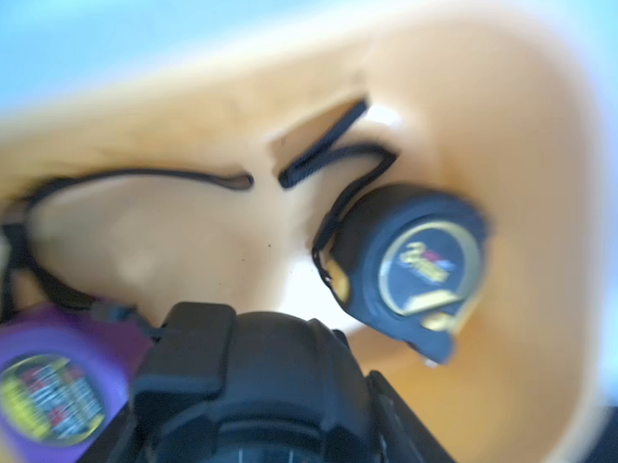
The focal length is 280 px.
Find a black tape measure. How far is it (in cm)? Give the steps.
Pixel: (402, 265)
Endpoints: (334, 296), (437, 190)
Span in pixels = √((437 - 334)² + (296 - 190)²) = 148 px
Physical span ≈ 5.7 cm
Distance from the camera = focal length · physical span / span in pixels = 280 · 5.7 / 148 = 10.8 cm
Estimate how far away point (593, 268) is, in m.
0.09
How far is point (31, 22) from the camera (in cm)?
11.4
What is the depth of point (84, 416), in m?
0.12
